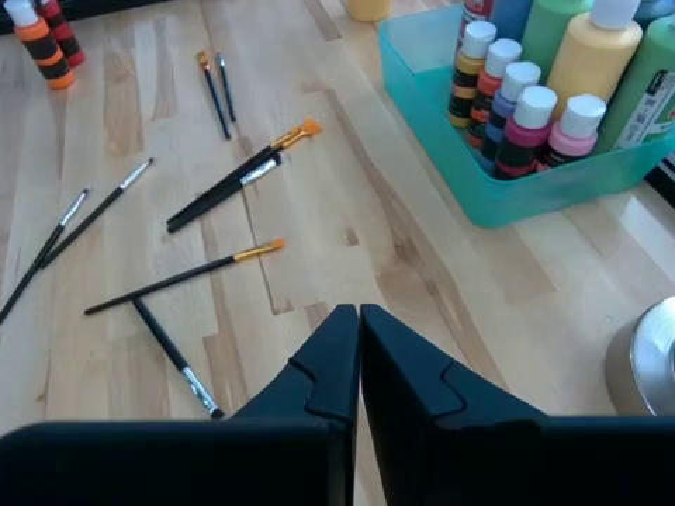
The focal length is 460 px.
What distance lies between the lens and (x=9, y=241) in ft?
1.345

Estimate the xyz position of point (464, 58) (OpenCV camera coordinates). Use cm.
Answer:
(11.4, -17.5, 41.2)

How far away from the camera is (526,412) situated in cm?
6.1

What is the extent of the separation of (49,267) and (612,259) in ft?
1.568

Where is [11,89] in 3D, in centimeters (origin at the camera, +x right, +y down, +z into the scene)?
(-40.9, -20.6, 55.2)

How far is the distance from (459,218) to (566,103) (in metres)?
0.122

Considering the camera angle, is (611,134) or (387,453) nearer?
(387,453)

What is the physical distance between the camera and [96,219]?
16.58 inches

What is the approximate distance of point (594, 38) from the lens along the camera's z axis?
32.3 centimetres

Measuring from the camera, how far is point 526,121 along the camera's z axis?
0.348 metres

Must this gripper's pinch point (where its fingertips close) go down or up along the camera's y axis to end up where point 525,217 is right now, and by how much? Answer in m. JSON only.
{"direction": "up", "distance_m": 0.049}

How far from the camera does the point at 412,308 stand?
1.166 feet

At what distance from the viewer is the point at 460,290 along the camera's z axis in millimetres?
364

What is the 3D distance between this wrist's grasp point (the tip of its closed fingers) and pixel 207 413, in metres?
0.244

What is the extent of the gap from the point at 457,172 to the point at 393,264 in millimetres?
101

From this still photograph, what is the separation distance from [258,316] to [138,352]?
0.309 ft

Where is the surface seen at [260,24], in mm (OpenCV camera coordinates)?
(-104, -310, 611)

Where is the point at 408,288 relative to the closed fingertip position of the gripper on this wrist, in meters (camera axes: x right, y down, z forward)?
(0.050, 0.010, 0.257)

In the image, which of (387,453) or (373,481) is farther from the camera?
(373,481)

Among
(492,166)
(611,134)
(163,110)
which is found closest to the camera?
(611,134)

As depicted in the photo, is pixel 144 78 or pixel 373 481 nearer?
pixel 373 481

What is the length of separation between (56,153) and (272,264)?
28.9cm

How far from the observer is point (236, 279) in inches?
14.86

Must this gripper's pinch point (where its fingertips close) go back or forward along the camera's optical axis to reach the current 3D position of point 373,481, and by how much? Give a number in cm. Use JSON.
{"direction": "forward", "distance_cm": 17.5}

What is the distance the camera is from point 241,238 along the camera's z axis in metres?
0.402

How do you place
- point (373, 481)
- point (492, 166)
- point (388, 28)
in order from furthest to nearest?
1. point (388, 28)
2. point (492, 166)
3. point (373, 481)

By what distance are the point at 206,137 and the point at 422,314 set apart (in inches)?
11.70
